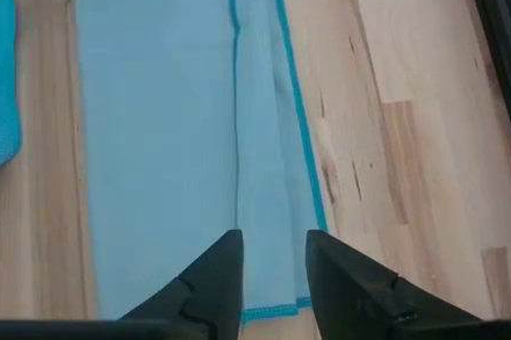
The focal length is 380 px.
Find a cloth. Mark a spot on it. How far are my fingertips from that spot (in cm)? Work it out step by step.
Where the fingertips would meet: at (275, 243), depth: about 10.9 cm
Cloth: at (199, 172), depth: about 26.9 cm
Ahead = object depth - fingertip depth = 26.9 - 10.9 = 16.0 cm
Right of the fingertips: about -3.9 cm
Down from the fingertips: about -2.3 cm
Distance = sqrt(ahead^2 + right^2 + down^2) = sqrt(16.0^2 + (-3.9)^2 + (-2.3)^2) = 16.6 cm
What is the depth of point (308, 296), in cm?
25.4
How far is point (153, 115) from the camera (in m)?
0.276
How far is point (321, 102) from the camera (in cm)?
28.1
